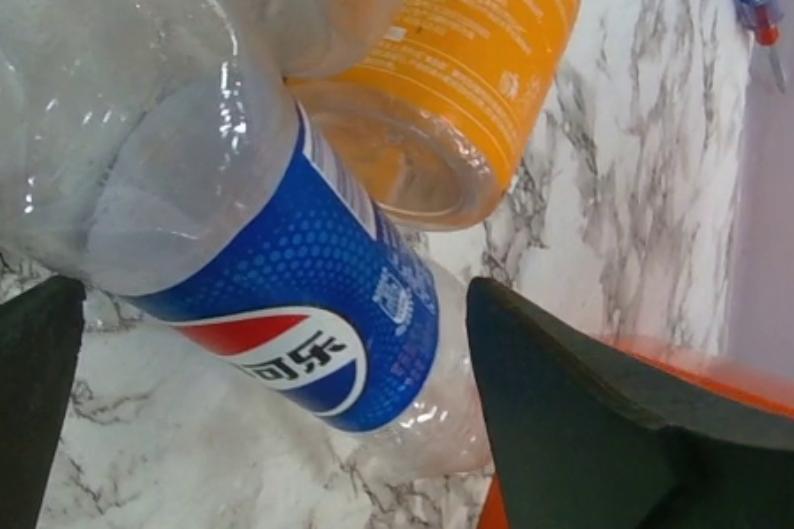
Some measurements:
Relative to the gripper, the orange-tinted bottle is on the right.
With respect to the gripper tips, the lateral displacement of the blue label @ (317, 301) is 9 millimeters to the right.
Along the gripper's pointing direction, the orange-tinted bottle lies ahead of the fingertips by 37 millimeters.
